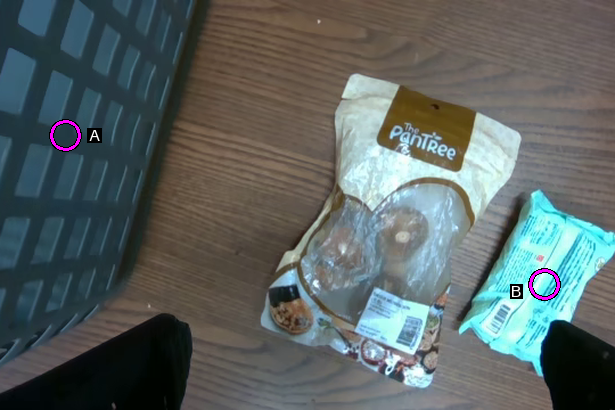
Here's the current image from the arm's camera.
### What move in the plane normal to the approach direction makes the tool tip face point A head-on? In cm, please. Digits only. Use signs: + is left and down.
15.2, -2.2

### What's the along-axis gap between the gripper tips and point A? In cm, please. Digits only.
11.3

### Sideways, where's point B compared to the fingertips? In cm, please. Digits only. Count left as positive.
-14.1

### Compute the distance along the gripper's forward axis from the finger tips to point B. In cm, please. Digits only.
16.0

